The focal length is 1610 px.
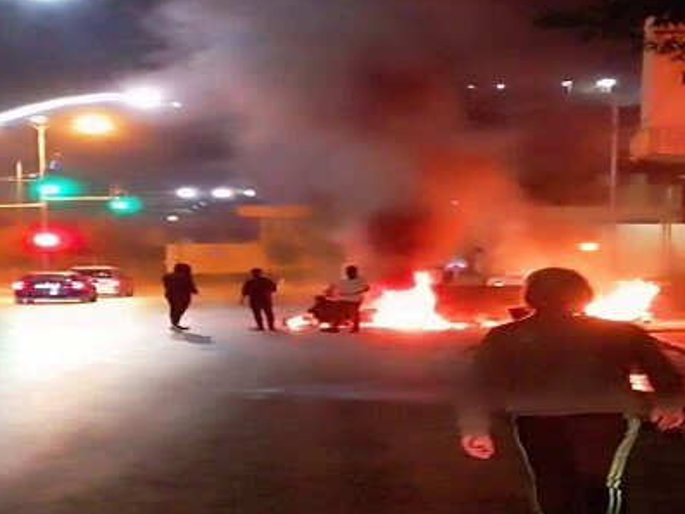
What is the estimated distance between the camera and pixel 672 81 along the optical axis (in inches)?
1613

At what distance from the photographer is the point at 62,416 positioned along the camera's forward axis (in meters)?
15.1

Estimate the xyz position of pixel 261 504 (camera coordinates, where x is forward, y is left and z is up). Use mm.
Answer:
(9982, 500, -1527)

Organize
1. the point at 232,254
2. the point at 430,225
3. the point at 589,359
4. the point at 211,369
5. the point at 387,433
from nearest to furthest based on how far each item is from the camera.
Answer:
1. the point at 589,359
2. the point at 387,433
3. the point at 211,369
4. the point at 430,225
5. the point at 232,254

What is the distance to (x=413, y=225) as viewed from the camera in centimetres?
3778

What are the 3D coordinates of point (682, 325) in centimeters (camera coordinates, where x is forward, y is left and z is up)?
(3242, -681, -137)

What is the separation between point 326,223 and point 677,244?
50.1ft

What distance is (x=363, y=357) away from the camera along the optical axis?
23.5 m

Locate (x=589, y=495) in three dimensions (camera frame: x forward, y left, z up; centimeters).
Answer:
(641, -98, -95)

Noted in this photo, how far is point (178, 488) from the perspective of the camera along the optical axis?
10.7 metres

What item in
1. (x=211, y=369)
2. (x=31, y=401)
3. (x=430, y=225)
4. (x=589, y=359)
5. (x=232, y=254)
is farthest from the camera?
(x=232, y=254)

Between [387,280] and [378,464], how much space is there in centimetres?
2462

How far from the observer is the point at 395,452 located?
1257 centimetres

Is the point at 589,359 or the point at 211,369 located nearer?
the point at 589,359

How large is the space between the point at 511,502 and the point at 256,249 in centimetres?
5939

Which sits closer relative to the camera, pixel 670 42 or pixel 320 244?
pixel 670 42

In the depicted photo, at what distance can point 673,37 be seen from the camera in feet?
58.3

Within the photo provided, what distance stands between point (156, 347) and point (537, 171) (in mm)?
25351

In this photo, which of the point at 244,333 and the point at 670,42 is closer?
the point at 670,42

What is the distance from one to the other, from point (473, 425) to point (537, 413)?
0.30 meters

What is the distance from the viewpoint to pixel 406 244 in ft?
124

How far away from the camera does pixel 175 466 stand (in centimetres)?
1177

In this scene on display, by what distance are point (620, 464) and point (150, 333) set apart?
23.4m
